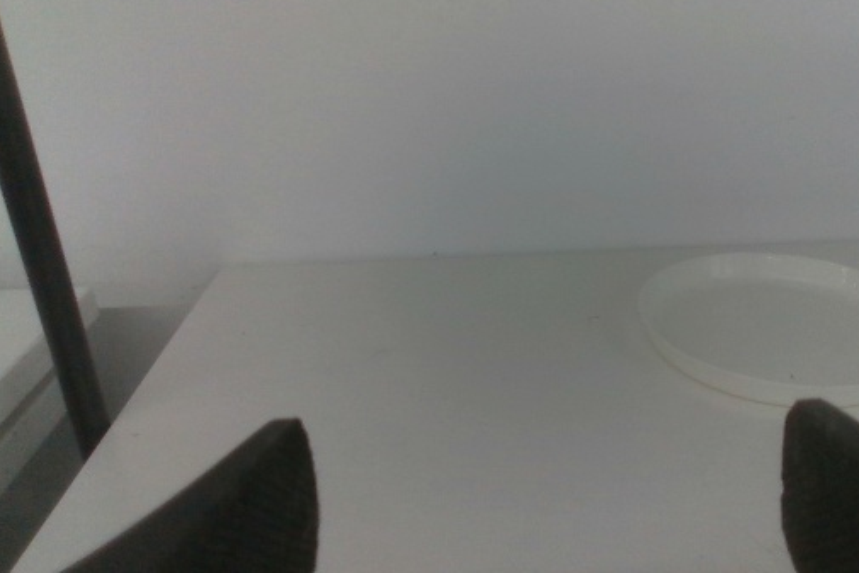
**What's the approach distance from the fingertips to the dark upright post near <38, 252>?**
28.0 cm

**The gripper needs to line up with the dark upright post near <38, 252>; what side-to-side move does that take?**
left: 26.1 cm

